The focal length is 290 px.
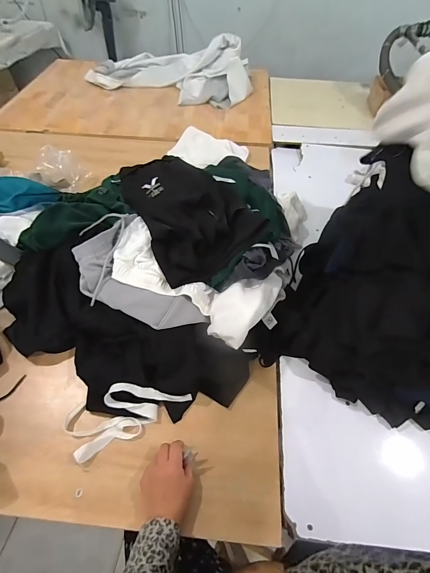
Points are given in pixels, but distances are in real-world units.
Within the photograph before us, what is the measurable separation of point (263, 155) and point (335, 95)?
0.67 m

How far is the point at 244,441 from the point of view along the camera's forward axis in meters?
0.54

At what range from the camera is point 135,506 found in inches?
18.91

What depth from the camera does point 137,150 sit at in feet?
3.66

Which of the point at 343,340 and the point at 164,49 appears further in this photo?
the point at 164,49

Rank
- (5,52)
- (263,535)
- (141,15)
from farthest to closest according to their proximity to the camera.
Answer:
(141,15) → (5,52) → (263,535)

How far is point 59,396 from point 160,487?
0.916 ft

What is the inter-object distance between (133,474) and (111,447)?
63mm

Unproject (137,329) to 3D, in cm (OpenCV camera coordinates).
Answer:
(-15.0, 8.3, 55.8)

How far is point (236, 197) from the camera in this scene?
698mm

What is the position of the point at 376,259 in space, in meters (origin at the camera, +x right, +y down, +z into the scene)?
(0.291, -0.048, 0.518)

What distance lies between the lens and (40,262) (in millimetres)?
637

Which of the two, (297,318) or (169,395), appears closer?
(169,395)

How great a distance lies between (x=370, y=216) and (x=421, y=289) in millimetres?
152

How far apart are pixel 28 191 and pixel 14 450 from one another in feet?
2.15

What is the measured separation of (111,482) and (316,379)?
1.409ft

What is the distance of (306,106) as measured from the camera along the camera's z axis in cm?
137.6

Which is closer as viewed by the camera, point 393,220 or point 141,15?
point 393,220

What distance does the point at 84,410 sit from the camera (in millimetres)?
562

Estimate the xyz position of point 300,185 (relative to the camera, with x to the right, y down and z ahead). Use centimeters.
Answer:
(30.3, -35.7, 101.1)

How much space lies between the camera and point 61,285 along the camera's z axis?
0.63 m

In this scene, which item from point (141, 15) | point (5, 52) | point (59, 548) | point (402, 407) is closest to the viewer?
point (402, 407)

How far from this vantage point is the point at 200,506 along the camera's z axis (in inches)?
18.96
